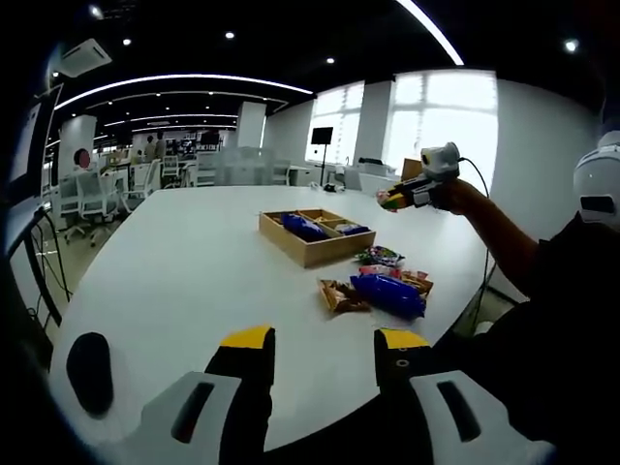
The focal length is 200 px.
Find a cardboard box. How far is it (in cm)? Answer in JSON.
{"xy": [308, 254], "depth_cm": 35.5}
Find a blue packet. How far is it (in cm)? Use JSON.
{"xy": [386, 293], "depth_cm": 26.2}
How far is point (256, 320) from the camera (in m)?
0.223
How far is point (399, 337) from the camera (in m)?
0.091
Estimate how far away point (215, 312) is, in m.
0.218
